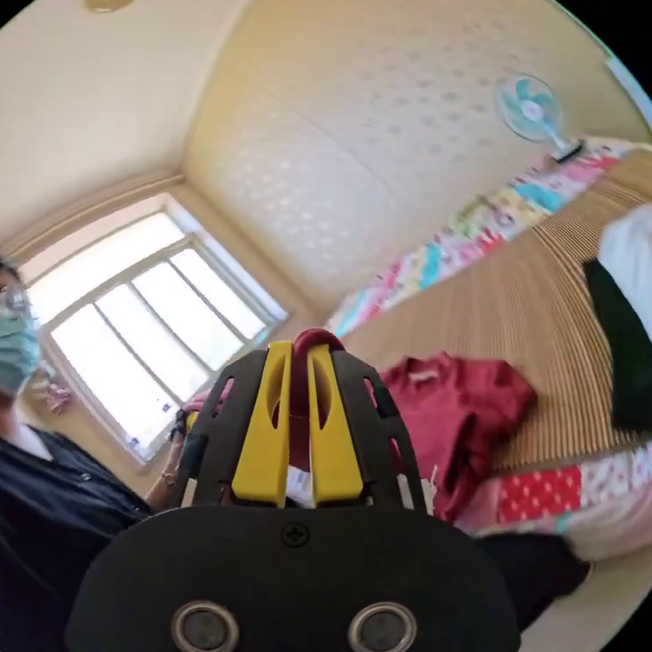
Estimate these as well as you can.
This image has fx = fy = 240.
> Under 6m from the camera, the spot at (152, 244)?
yes
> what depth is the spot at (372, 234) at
2.52m
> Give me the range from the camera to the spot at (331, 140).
2.07m
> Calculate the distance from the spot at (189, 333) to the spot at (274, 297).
1.25m
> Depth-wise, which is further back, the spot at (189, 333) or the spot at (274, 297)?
the spot at (274, 297)
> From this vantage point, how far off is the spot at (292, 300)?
3.39m
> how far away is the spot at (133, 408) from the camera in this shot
1.95m
